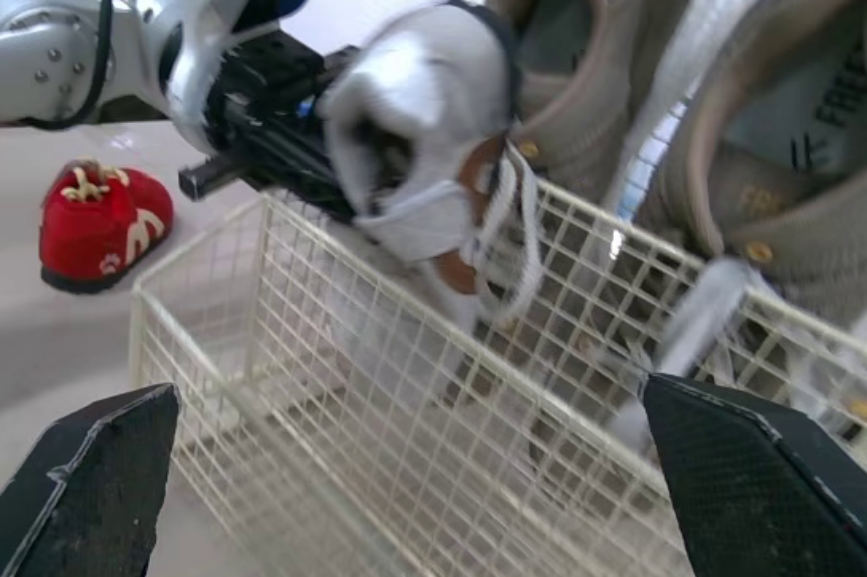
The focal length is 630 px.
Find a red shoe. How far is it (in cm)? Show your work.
Position in the image: (107, 217)
Endpoints: (92, 292), (117, 170)
Apparent size = √((117 - 92)² + (292 - 170)²) = 125 px
Real size ≈ 8.9 cm
Depth = focal length · real size / apparent size = 630 · 8.9 / 125 = 44.9 cm
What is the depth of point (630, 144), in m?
0.261
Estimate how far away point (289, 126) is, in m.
0.245
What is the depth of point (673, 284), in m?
0.242
